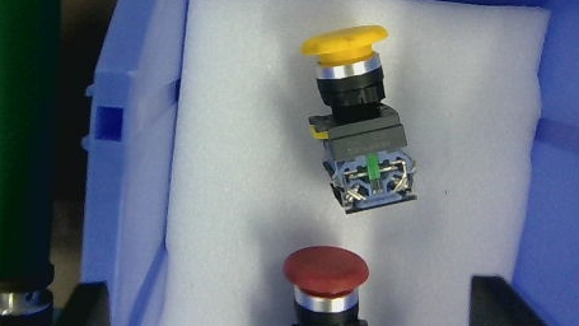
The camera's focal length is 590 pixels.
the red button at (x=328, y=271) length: 3.7 cm
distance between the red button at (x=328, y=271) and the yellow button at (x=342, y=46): 10.0 cm
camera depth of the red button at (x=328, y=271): 26.2 cm
